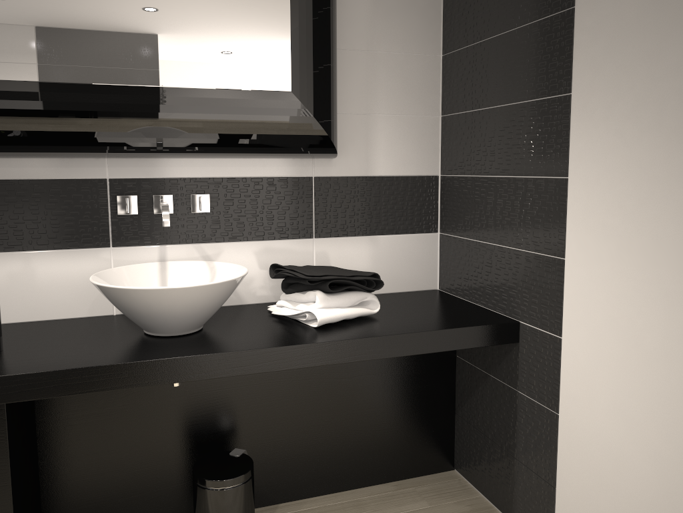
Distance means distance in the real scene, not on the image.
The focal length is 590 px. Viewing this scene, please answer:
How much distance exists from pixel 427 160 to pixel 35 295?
179cm

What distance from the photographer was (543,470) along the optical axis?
220 cm

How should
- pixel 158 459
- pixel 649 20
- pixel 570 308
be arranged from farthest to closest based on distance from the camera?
pixel 158 459
pixel 570 308
pixel 649 20

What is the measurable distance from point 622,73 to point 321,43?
44.4 inches

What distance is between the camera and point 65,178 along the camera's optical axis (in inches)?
91.1

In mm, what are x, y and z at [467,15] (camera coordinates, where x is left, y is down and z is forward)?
(-545, -959, 2564)

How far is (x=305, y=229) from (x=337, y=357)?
0.77 metres

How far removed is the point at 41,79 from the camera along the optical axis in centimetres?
202

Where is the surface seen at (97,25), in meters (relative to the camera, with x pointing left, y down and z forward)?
(0.85, -0.74, 2.06)

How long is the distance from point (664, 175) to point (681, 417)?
0.67m

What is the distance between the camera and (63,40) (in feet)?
6.66

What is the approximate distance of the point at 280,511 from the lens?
8.22ft

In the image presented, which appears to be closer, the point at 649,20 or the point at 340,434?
the point at 649,20

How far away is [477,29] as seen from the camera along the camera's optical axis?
2491 millimetres

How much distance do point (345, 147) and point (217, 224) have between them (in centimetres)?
67

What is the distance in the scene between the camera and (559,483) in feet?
6.97

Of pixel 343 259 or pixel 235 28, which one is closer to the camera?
pixel 235 28

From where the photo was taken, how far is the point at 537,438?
7.31ft

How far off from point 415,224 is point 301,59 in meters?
0.97

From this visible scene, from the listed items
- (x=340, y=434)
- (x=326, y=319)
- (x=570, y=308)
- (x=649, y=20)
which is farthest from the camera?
(x=340, y=434)

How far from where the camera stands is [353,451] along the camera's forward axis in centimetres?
265

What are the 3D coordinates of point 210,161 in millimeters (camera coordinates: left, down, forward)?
(552, -318, 2490)
